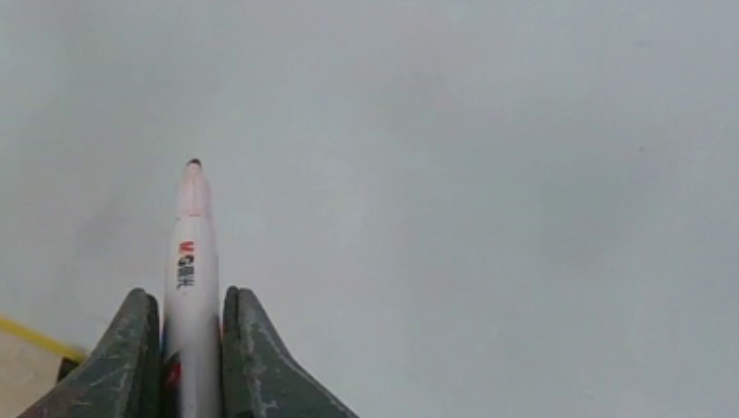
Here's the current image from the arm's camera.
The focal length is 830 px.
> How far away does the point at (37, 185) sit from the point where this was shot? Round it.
Around 32 cm.
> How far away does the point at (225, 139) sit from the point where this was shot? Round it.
Around 29 cm.
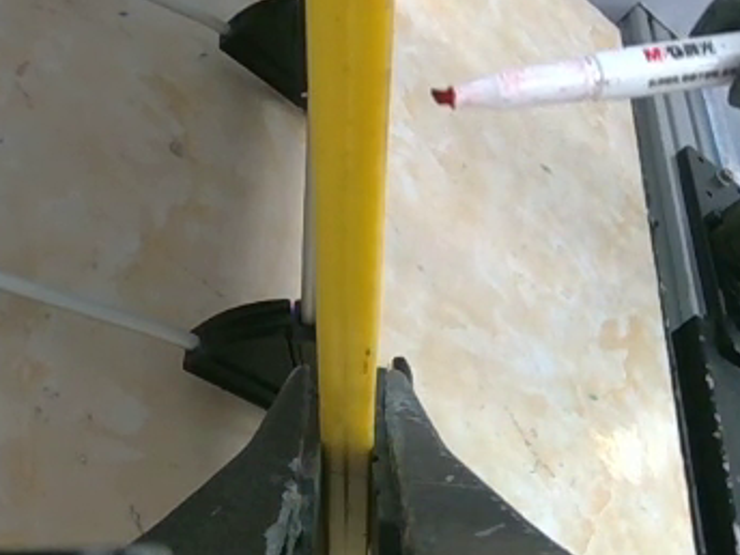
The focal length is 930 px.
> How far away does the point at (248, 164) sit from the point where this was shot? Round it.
Around 34 cm.
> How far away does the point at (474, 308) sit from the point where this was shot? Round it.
Around 38 cm.
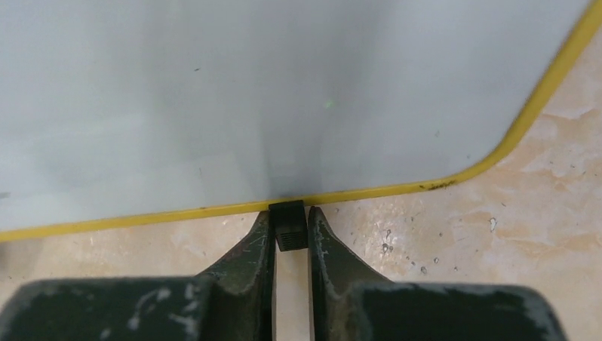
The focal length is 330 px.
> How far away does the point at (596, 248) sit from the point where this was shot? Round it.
Around 15 cm.
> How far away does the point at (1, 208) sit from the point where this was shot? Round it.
Around 15 cm.
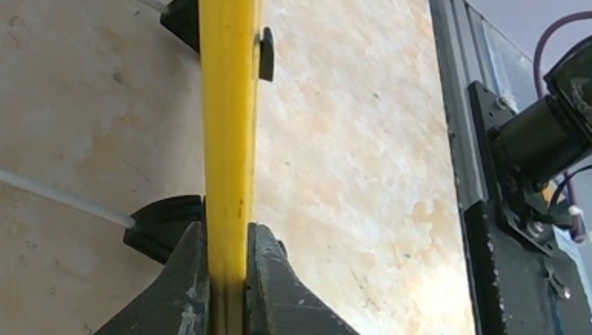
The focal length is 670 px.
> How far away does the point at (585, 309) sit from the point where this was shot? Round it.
Around 53 cm.
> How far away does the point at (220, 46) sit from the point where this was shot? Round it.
Around 8 cm.
